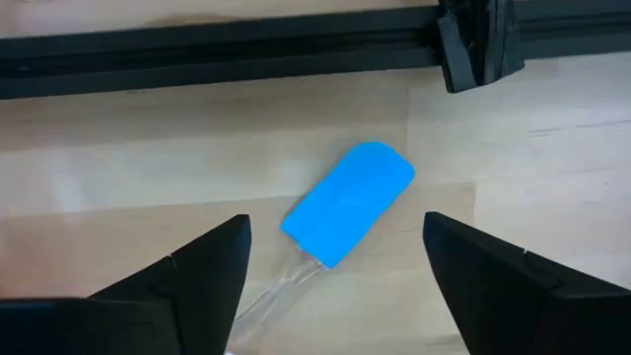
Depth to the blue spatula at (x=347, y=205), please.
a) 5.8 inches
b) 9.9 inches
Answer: a
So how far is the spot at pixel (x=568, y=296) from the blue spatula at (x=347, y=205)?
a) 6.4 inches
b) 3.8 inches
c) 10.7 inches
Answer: b
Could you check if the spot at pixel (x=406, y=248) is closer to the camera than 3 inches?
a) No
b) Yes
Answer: a
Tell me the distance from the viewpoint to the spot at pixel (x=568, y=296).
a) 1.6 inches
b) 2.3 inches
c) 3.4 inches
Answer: b
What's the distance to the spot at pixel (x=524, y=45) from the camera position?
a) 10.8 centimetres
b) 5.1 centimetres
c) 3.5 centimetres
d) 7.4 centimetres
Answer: a
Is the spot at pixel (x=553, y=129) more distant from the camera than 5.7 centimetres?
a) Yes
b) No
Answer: a
